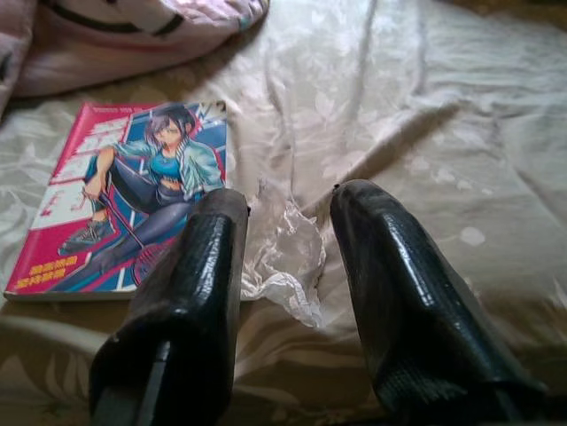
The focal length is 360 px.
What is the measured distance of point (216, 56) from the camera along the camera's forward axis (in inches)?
18.68

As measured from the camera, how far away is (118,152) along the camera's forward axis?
334mm

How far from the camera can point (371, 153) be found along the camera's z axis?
38.5cm

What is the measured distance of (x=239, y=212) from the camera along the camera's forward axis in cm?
8.6

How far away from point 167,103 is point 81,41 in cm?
11.4

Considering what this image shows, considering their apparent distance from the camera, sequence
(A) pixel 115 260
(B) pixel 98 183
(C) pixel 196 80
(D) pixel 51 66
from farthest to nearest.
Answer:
1. (C) pixel 196 80
2. (D) pixel 51 66
3. (B) pixel 98 183
4. (A) pixel 115 260

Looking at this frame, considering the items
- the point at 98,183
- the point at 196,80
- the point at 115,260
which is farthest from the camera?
the point at 196,80

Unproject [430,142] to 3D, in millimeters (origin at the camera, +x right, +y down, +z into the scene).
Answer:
(173, -79, 420)

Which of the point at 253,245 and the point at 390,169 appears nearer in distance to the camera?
the point at 253,245

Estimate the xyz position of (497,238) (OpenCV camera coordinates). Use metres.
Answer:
(0.208, 0.028, 0.345)

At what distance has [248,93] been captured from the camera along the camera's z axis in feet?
1.416

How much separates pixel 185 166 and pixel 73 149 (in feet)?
0.348

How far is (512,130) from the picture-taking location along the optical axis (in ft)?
1.498

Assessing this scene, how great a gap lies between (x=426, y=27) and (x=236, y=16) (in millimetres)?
353

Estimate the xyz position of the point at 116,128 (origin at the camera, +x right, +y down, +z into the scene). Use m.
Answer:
(-0.165, -0.080, 0.354)

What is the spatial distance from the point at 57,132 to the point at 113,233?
148 mm

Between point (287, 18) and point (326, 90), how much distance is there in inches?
7.70

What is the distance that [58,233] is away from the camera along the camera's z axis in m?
0.274

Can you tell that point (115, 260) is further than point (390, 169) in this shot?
No

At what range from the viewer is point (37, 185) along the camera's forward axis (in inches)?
12.08

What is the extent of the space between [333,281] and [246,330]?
0.080 metres

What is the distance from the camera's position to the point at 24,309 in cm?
24.7

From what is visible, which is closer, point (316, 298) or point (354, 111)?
point (316, 298)
